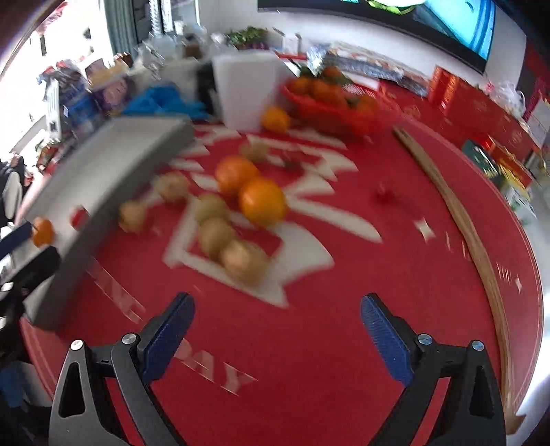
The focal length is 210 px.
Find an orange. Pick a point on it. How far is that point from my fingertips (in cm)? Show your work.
Where the fingertips would meet: pixel (278, 293), depth ~ 12.9 cm
Orange: pixel (262, 203), depth ~ 14.7 cm
Forward = object depth - fingertip depth = 14.7 - 12.9 = 1.8 cm
Right of the fingertips ~ -1.1 cm
Down from the fingertips ~ -5.8 cm
Distance = sqrt(forward**2 + right**2 + down**2) = sqrt(1.8**2 + (-1.1)**2 + (-5.8)**2) = 6.2 cm
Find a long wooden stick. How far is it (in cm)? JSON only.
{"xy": [459, 214], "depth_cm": 17.4}
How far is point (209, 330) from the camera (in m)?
0.124
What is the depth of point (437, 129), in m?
0.912
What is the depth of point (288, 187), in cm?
19.3
